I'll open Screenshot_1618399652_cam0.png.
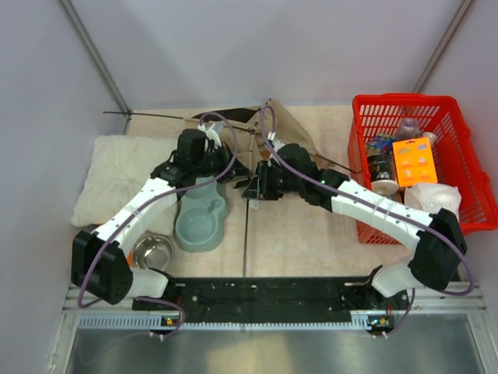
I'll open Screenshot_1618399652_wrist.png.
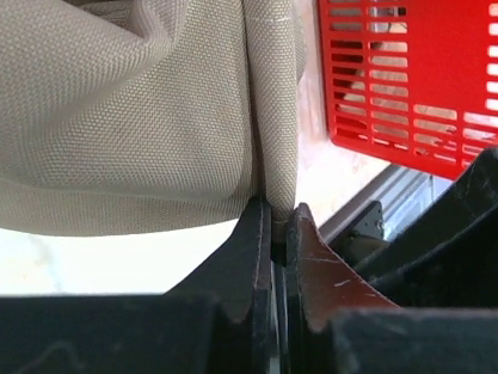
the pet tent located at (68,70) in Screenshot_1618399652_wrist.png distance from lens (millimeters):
100
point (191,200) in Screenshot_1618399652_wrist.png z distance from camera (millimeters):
138
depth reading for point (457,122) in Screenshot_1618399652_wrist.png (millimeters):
419
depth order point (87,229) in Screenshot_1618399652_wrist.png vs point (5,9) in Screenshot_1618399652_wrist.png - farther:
point (87,229) in Screenshot_1618399652_wrist.png
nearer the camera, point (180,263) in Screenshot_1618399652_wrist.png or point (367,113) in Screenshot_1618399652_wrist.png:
point (180,263) in Screenshot_1618399652_wrist.png
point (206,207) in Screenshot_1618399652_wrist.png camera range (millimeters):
145
